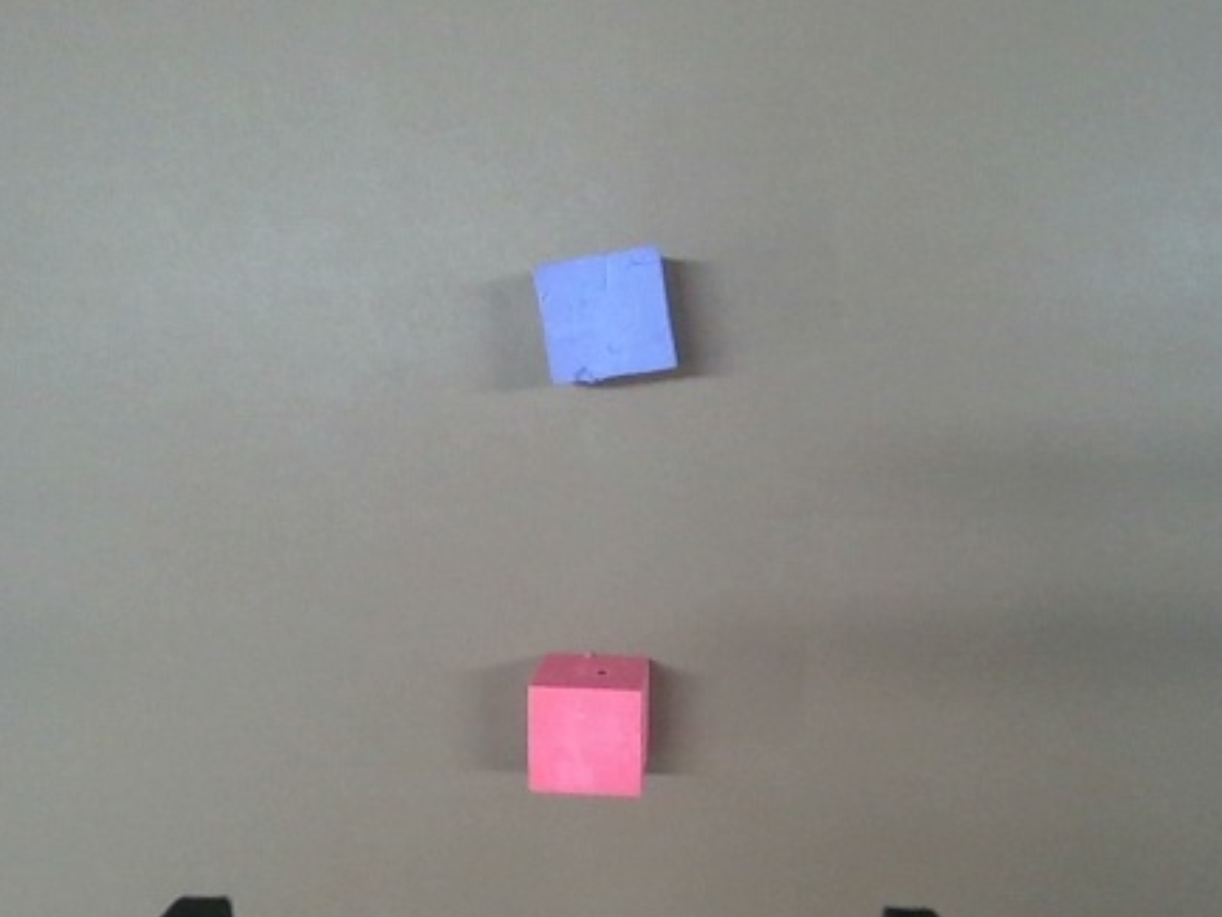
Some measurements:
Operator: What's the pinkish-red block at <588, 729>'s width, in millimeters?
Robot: I'd say 66 mm.
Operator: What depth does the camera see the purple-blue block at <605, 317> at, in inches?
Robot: Its depth is about 21.0 in.
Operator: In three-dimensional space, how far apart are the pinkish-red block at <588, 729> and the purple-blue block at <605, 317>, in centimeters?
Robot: ~21.2 cm
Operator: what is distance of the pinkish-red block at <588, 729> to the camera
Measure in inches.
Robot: 22.7 in or so.
